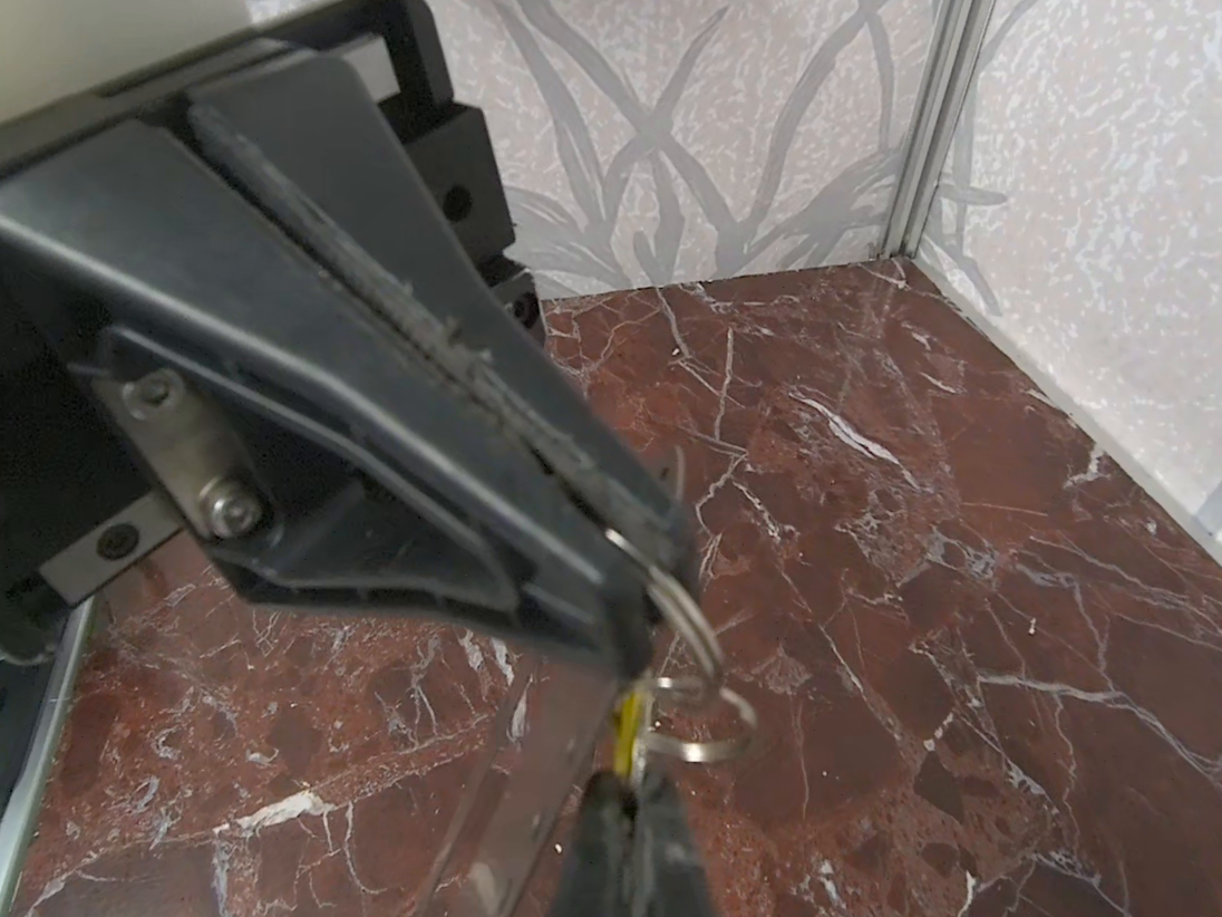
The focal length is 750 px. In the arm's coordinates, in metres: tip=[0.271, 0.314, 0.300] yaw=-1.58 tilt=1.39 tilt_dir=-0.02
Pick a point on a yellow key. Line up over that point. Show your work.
Yellow key: pixel (627, 727)
Going straight down, the gripper lands at: (612, 805)
Offset right in the picture: about 0.001 m
Offset up in the picture: about 0.003 m
Picture right, in the arm's axes = (cos(yaw), sin(yaw)) = (cos(-1.58), sin(-1.58)) = (-0.009, -1.000)
Picture up, in the arm's axes = (-sin(yaw), cos(yaw)) = (1.000, -0.009)
Move = offset right * picture right + offset up * picture up = 0.001 * (-0.009, -1.000) + 0.003 * (1.000, -0.009) = (0.003, -0.001) m
Target = tip + move = (0.271, 0.314) + (0.003, -0.001) = (0.274, 0.313) m
Length of the move = sqrt(0.003^2 + (-0.001)^2) = 0.003 m
Lined up before moving (within 0.02 m)? 0.003 < 0.02, so yes
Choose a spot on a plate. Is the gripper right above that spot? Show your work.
Plate: pixel (504, 813)
Going straight down, the gripper lands at: (612, 805)
Offset right in the picture: about -0.037 m
Offset up in the picture: about 0.129 m
Picture right, in the arm's axes = (cos(yaw), sin(yaw)) = (cos(-1.58), sin(-1.58)) = (-0.009, -1.000)
Picture up, in the arm's axes = (-sin(yaw), cos(yaw)) = (1.000, -0.009)
Move = offset right * picture right + offset up * picture up = -0.037 * (-0.009, -1.000) + 0.129 * (1.000, -0.009) = (0.129, 0.036) m
Target = tip + move = (0.271, 0.314) + (0.129, 0.036) = (0.400, 0.350) m
Length of the move = sqrt(0.129^2 + 0.036^2) = 0.134 m
Lined up (within 0.02 m)? 0.134 >= 0.02, so no
